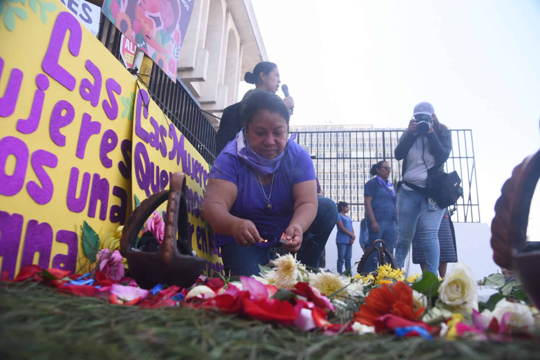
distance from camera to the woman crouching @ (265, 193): 7 feet
